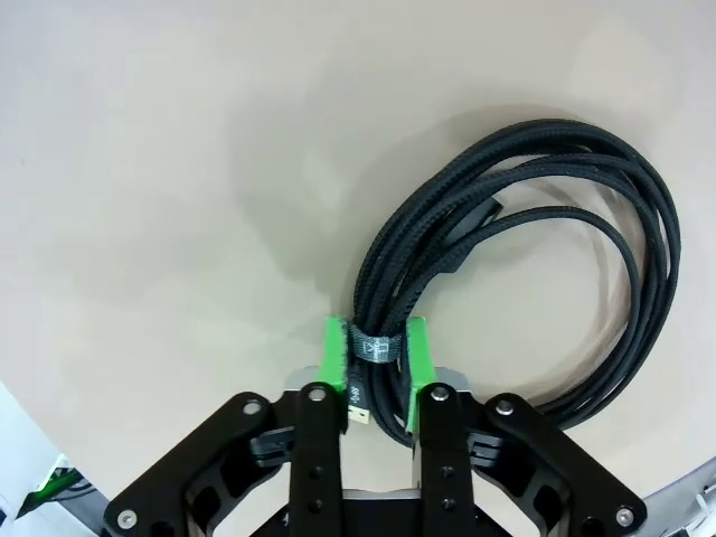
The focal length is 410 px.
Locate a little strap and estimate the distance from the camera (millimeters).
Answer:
[374, 348], 143 millimeters

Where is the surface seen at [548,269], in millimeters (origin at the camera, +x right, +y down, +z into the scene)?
(75, -4, 149)

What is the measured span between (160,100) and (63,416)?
0.651ft

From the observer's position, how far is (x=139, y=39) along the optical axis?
104 mm

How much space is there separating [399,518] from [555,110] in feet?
0.428

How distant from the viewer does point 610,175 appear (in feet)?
0.397

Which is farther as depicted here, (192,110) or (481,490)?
(481,490)

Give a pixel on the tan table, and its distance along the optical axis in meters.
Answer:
[144, 168], 0.125 meters

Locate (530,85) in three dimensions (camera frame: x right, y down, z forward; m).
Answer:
(0.057, -0.064, 0.116)

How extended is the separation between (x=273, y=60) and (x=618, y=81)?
120 mm

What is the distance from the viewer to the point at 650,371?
182 millimetres

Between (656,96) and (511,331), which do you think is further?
(511,331)

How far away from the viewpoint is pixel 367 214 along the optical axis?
13.7cm

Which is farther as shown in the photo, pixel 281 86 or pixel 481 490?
pixel 481 490

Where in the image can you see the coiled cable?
(527, 256)

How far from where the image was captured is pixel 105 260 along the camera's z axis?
0.465 feet

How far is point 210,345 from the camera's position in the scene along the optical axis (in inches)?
6.38

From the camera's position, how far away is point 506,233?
0.141 metres

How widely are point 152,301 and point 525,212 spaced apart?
0.147m

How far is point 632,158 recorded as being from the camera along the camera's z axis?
0.116 metres
